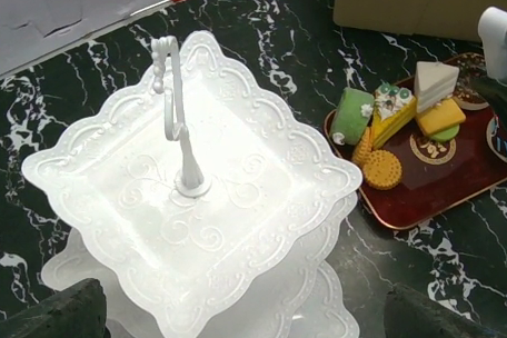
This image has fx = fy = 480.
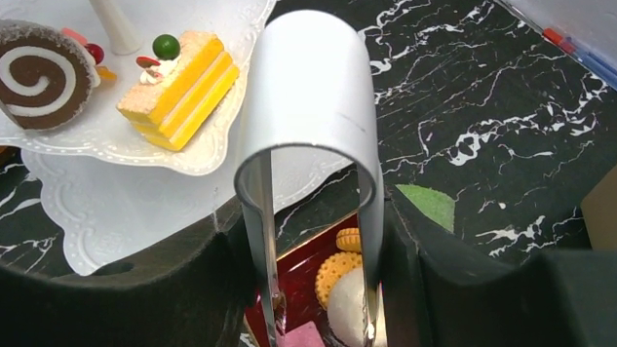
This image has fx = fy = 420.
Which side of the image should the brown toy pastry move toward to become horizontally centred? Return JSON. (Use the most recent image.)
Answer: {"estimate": "right"}
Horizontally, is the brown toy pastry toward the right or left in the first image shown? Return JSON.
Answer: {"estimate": "right"}
